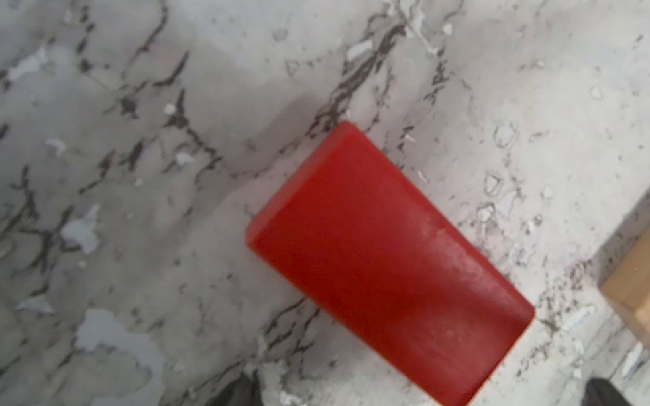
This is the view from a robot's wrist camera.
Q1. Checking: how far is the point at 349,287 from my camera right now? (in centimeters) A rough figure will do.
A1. roughly 9 centimeters

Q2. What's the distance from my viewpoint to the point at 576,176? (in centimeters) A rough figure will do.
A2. roughly 11 centimeters

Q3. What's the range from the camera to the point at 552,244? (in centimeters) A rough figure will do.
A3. roughly 12 centimeters

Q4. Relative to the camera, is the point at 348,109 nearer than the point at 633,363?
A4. yes

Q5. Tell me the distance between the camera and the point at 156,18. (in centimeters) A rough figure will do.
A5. roughly 9 centimeters

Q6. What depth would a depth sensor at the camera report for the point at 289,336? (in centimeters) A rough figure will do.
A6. roughly 11 centimeters

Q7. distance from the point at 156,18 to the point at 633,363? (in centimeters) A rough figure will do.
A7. roughly 15 centimeters

